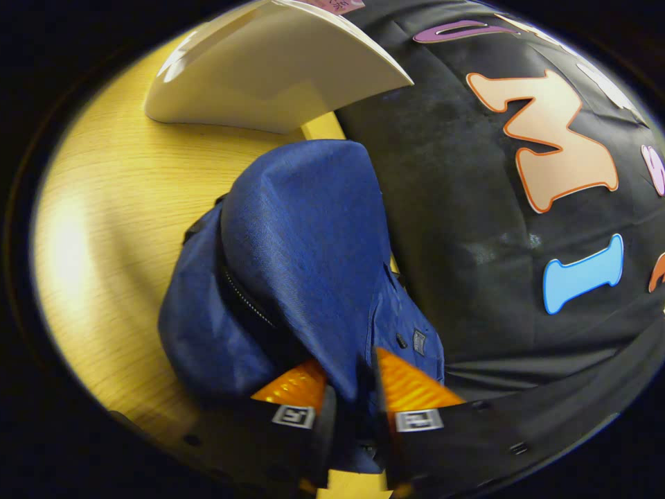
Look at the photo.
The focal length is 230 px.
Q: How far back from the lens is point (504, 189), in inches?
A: 12.8
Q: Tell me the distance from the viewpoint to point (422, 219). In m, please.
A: 0.427
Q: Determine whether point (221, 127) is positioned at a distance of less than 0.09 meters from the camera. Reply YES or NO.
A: NO
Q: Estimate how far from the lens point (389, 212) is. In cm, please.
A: 45.8
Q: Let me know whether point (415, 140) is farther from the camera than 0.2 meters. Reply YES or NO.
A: YES
